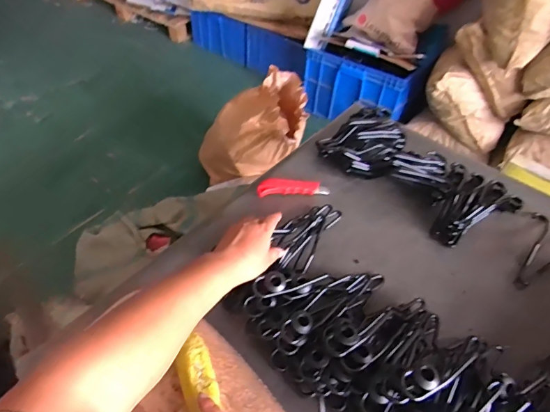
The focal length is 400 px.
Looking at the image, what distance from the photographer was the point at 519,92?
1.57m

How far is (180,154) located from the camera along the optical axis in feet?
7.10

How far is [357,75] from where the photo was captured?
1.92 m

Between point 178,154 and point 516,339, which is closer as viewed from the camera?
point 516,339

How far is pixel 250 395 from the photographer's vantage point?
556mm

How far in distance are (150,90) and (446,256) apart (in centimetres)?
214.1

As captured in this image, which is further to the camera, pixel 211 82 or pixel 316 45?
pixel 211 82

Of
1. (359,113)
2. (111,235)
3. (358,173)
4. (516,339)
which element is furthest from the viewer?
(111,235)

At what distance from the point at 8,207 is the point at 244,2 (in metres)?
1.59

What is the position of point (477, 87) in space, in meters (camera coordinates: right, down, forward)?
(0.861, -0.505, 1.680)

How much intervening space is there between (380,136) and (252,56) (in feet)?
5.92

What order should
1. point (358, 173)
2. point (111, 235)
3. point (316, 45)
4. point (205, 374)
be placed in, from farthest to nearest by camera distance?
point (316, 45), point (111, 235), point (358, 173), point (205, 374)

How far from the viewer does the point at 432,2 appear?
1.84 metres

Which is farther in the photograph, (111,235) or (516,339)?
(111,235)

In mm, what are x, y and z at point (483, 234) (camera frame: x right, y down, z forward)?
(414, 56, 786)

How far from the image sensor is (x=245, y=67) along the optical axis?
8.217ft

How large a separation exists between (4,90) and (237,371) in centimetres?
247.2

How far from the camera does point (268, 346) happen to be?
0.59 m

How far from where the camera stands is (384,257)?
749 millimetres

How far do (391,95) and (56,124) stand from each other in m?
1.73

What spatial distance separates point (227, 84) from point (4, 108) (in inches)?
48.23

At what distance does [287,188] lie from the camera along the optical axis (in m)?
0.81

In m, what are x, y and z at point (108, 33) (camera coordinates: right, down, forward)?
(-1.058, -1.100, 2.510)
